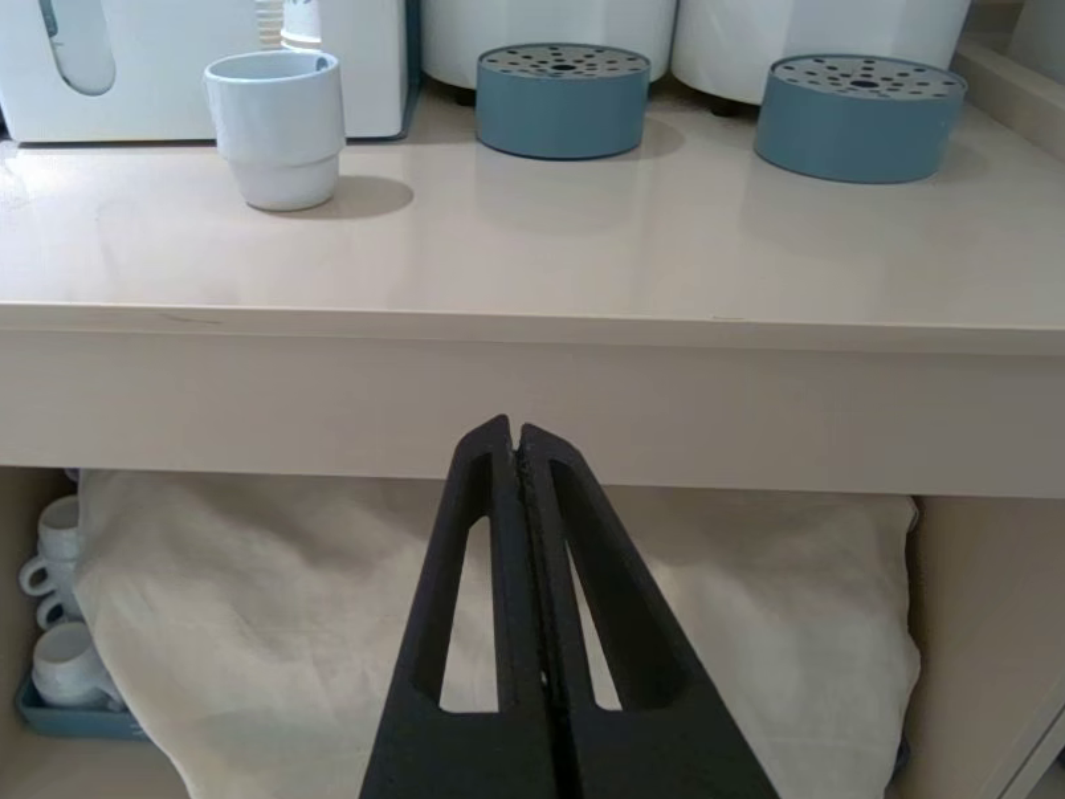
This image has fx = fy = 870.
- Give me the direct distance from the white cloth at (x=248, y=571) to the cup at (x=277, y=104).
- Approximately 38.6 cm.
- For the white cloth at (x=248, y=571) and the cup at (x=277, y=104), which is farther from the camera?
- the white cloth
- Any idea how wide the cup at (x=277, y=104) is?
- It measures about 7.1 cm.
